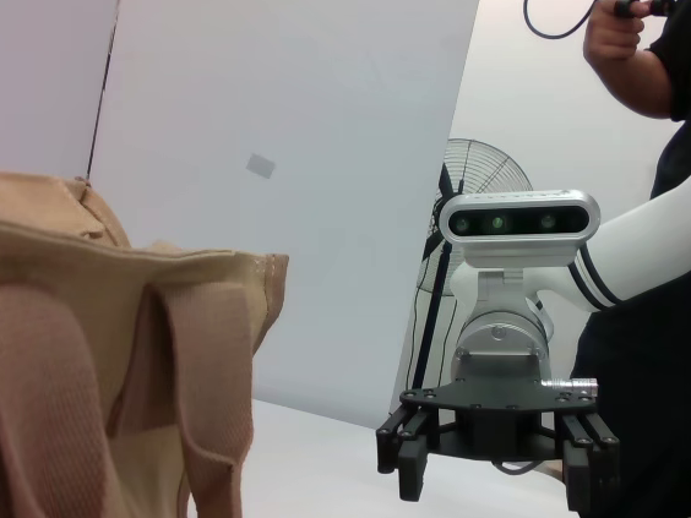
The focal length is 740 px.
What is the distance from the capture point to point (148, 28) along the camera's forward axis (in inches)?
33.63

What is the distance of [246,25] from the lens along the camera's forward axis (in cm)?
83.8

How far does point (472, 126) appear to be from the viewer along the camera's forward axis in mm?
2306

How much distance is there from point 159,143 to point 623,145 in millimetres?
1756

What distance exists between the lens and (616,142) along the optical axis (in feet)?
7.414

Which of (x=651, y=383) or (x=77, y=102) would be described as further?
(x=651, y=383)

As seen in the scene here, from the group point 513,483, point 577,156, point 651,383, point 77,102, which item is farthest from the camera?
point 577,156

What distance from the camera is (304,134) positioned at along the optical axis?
0.837 m

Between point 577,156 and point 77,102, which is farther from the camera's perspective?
point 577,156

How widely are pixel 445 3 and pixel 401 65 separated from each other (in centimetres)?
7.8

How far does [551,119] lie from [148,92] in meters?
1.667

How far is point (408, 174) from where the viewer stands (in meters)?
0.822

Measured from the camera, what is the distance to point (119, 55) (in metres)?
0.860

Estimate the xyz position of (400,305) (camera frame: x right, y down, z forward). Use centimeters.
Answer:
(6.1, 5.2, 83.2)

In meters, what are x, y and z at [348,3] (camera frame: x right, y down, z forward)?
(0.003, -0.278, 0.819)

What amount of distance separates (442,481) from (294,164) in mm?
379

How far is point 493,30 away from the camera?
7.480 ft
